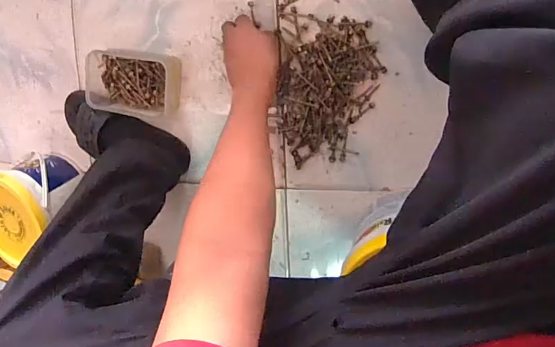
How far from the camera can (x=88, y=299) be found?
0.419 m

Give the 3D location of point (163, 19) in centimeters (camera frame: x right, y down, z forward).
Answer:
(-19.6, -25.7, 68.1)

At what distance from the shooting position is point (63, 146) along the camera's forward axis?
819 millimetres

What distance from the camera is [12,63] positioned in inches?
31.09

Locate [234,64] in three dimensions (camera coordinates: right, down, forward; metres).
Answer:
(-0.060, -0.148, 0.574)

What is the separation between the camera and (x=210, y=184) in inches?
17.09

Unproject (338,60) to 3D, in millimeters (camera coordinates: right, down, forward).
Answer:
(91, -168, 626)

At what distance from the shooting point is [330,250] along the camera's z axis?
0.773 m

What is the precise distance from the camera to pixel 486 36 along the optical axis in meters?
0.208

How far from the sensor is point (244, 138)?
481mm

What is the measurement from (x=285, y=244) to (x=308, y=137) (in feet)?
0.706

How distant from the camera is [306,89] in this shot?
0.661 metres

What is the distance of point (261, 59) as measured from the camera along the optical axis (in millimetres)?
550
